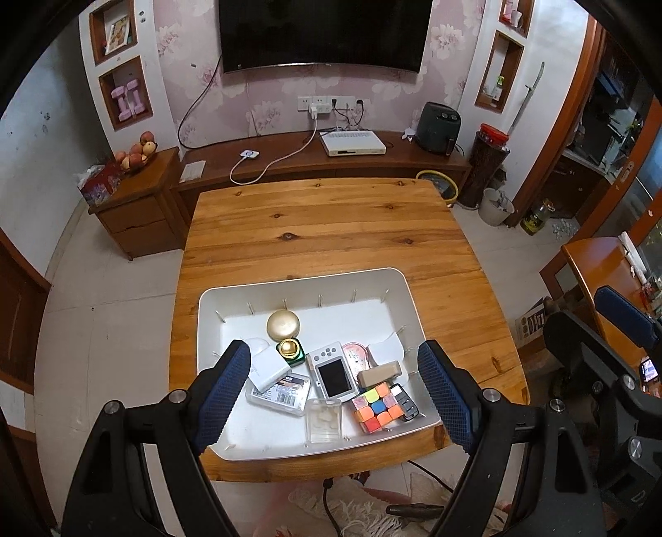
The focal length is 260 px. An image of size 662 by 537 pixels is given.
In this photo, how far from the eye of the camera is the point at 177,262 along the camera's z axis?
1211 millimetres

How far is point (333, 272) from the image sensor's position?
0.47 m

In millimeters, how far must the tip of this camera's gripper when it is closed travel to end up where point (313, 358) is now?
241

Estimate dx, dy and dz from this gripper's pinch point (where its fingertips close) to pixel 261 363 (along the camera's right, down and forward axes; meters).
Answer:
(-0.092, 0.080, 0.180)

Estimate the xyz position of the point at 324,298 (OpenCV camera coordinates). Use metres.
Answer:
(-0.012, 0.036, 0.408)

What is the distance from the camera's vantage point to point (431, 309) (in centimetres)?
43.7

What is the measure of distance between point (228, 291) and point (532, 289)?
1706mm

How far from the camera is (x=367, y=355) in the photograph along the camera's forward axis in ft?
1.21

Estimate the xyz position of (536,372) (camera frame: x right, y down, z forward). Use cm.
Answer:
(93.9, 44.1, 81.9)

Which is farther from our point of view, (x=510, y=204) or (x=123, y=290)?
(x=510, y=204)

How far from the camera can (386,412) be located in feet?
0.95

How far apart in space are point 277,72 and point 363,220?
1086 mm

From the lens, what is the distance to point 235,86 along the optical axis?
0.98 metres

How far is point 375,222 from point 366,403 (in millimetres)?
379

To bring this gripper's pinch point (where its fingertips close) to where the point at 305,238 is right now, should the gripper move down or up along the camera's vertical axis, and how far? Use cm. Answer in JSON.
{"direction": "up", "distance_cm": 11.0}

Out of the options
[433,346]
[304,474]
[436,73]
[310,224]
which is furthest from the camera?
[436,73]

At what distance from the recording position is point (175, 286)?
1130 mm

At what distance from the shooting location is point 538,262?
1.39m

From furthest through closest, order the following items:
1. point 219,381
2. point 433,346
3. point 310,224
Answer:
point 310,224 → point 433,346 → point 219,381

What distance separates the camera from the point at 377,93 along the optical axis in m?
1.18

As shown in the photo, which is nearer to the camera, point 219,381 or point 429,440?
point 219,381

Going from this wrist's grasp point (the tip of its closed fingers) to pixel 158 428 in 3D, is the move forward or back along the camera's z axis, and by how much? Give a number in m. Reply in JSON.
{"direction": "back", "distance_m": 0.076}

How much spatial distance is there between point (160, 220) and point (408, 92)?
156.4 cm

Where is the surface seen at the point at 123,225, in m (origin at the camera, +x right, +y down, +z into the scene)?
(-1.087, -0.264, 0.976)

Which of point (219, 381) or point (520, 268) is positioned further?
point (520, 268)

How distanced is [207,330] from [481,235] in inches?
65.49

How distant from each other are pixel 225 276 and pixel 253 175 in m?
0.83
